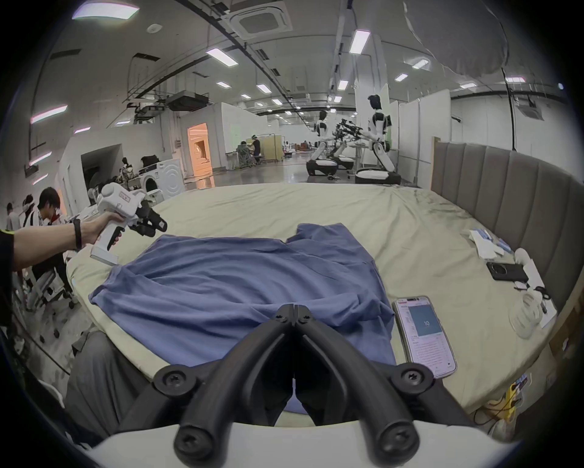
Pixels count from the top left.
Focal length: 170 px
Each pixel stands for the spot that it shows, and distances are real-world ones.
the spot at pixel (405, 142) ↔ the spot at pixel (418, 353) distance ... 4.23 metres
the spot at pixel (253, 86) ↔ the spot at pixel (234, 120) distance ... 2.08 metres
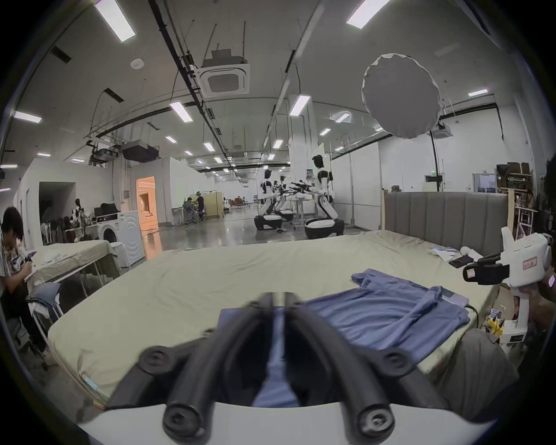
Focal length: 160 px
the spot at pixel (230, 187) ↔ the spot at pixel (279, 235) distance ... 5.74 metres
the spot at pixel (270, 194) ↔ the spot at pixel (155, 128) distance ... 7.83 metres
